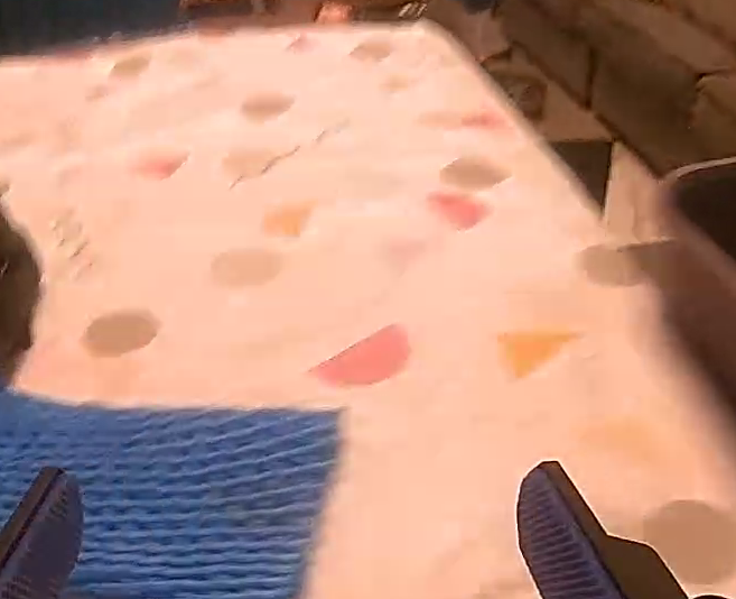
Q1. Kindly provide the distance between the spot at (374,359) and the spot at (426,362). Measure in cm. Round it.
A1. 2 cm

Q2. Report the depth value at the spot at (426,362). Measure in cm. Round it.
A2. 25 cm

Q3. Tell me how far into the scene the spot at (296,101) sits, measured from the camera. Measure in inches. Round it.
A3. 18 in

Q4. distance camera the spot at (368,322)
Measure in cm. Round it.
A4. 26 cm

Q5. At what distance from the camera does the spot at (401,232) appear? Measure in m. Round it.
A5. 0.32 m

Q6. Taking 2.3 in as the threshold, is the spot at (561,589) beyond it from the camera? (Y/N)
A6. Y

